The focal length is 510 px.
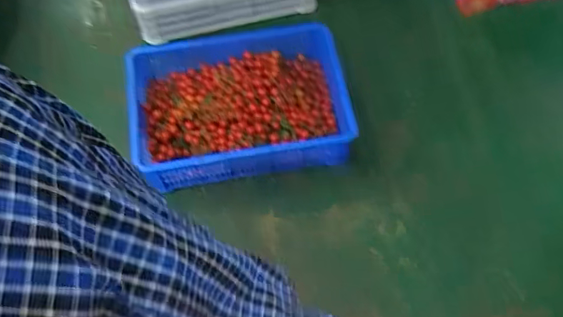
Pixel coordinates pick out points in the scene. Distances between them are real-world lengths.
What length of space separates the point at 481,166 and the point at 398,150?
261mm

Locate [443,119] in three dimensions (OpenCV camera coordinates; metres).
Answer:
(0.497, -0.120, 1.569)

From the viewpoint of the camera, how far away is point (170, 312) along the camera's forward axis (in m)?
0.187

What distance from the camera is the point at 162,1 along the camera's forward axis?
5.314 ft

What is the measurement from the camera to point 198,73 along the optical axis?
160.3 cm

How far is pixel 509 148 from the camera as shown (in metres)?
1.544

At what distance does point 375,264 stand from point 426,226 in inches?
7.43

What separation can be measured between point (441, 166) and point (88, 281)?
150.0 centimetres

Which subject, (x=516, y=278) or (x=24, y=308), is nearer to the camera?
(x=24, y=308)

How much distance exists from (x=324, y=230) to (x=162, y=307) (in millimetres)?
1362

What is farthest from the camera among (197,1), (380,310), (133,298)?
(197,1)

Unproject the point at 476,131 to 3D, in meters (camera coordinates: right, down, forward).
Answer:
(0.597, -0.084, 1.566)

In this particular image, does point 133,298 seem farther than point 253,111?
No

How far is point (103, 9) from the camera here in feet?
6.500

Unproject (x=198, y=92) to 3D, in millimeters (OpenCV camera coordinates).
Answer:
(-253, -203, 1567)

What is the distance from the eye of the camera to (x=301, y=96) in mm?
1567

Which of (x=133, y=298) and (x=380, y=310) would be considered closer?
(x=133, y=298)

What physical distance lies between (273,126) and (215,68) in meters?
0.279

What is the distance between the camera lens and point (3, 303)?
0.462ft

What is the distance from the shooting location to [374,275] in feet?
4.799

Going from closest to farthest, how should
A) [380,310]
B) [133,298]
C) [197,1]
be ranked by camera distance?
1. [133,298]
2. [380,310]
3. [197,1]

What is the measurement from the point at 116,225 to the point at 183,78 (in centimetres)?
146.0

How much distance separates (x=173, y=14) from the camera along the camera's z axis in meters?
1.687
